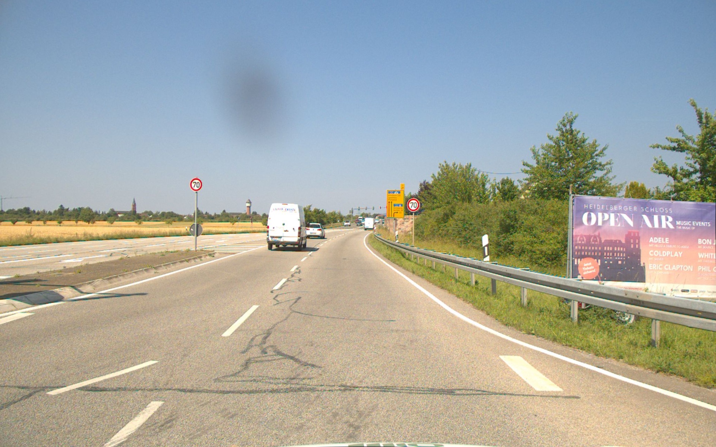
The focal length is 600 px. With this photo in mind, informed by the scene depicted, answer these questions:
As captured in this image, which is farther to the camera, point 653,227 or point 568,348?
point 653,227

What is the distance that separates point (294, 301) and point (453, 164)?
47.6 m

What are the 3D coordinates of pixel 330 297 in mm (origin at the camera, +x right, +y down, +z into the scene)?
(-714, 1562, 12735)

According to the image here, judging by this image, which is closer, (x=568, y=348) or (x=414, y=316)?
(x=568, y=348)

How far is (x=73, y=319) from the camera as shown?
9252mm

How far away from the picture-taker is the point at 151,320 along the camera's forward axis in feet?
30.4

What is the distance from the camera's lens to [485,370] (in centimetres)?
655

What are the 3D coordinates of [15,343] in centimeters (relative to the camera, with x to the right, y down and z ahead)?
(-429, 146, 743)

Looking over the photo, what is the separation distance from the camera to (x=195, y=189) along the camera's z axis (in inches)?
1093

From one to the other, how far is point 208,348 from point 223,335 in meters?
0.92

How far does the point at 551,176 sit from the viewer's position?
29.7m

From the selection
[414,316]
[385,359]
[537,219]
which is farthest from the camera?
[537,219]

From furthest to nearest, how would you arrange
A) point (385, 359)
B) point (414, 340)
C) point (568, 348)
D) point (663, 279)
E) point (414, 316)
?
1. point (663, 279)
2. point (414, 316)
3. point (414, 340)
4. point (568, 348)
5. point (385, 359)

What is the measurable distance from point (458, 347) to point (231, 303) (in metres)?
5.40

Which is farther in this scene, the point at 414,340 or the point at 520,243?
the point at 520,243

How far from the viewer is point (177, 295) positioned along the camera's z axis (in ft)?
41.1

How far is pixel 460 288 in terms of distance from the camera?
1413cm

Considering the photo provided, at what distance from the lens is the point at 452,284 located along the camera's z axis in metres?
15.4

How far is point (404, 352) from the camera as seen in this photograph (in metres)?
7.42

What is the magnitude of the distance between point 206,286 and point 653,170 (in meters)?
16.1

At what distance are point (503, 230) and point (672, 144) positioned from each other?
8.84 m

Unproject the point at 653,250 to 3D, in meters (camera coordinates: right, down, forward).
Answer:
(5.42, 0.55, 11.25)

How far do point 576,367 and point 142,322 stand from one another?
246 inches
